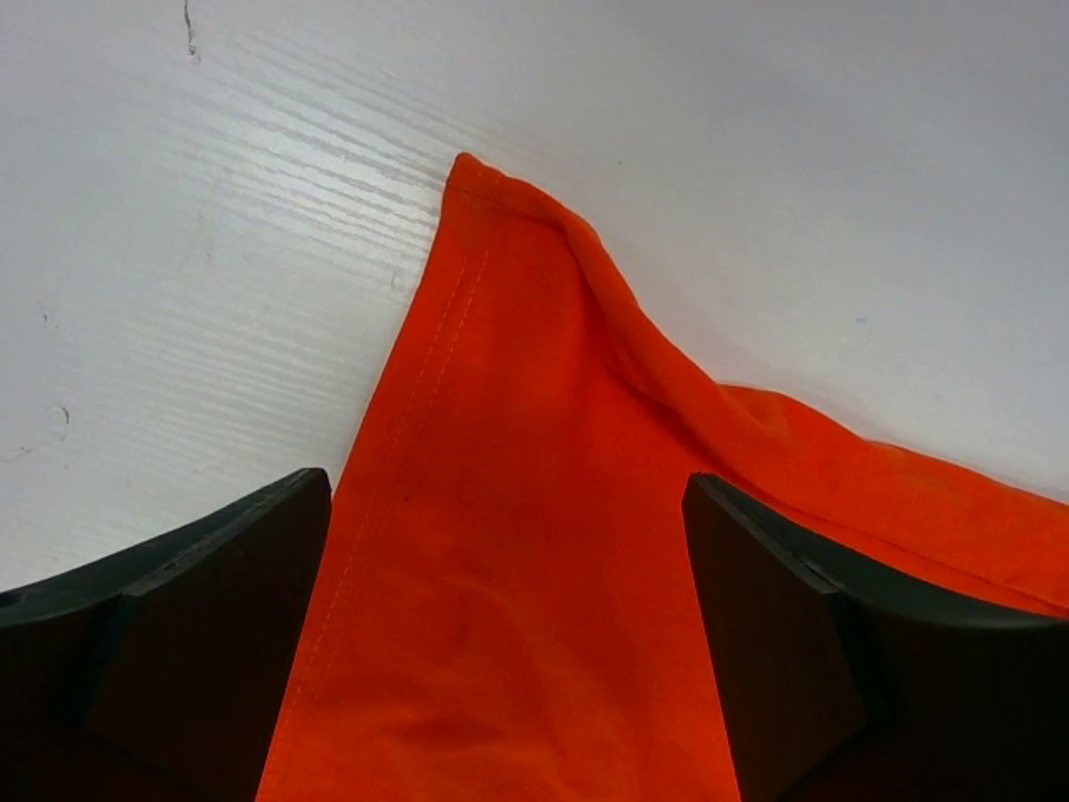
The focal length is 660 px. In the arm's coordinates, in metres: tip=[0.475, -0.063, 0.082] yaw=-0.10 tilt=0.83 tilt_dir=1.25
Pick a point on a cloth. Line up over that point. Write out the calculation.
Cloth: at (503, 642)
Going straight down, the gripper lands at: (468, 451)
Offset right in the picture ≈ 0.011 m
Offset up in the picture ≈ -0.063 m
Picture right, in the arm's axes = (cos(yaw), sin(yaw)) = (cos(-0.10), sin(-0.10)) = (0.995, -0.100)
Picture up, in the arm's axes = (-sin(yaw), cos(yaw)) = (0.100, 0.995)
Move = offset right × picture right + offset up × picture up = 0.011 × (0.995, -0.100) + (-0.063) × (0.100, 0.995) = (0.005, -0.064) m
Target = tip + move = (0.475, -0.063) + (0.005, -0.064) = (0.480, -0.127) m
Distance to move = √(0.005² + (-0.064)²) = 0.064 m
Lined up already (within 0.02 m)? 0.064 ≥ 0.02, so no
